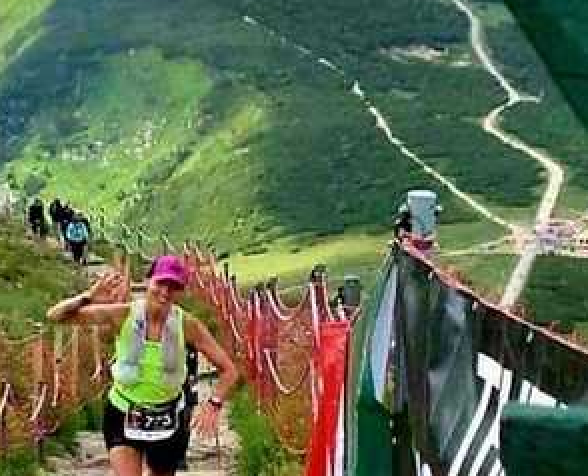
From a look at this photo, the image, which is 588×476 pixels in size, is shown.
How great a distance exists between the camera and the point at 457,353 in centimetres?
459

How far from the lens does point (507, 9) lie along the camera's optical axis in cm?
90

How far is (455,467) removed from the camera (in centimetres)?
439

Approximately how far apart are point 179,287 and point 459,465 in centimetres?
301

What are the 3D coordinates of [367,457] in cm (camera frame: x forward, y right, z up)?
(594, 24, -72)

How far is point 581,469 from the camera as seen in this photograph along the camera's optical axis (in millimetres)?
912

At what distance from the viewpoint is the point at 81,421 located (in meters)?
17.7

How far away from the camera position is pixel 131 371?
7246mm

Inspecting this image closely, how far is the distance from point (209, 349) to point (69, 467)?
296 inches

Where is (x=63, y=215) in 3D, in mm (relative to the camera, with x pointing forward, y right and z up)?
(47400, -6058, 606)

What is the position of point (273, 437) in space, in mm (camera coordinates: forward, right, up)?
(13582, -157, -1496)

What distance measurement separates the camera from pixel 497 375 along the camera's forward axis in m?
4.08

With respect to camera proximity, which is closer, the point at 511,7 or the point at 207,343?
the point at 511,7

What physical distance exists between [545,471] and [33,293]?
28.2 meters

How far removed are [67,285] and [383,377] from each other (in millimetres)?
26888

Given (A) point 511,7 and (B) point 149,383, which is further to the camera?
(B) point 149,383

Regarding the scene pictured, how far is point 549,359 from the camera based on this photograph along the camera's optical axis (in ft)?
11.8

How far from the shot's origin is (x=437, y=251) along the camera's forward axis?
262 inches

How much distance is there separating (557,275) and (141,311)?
44.5 m

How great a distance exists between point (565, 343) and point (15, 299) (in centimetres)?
2400
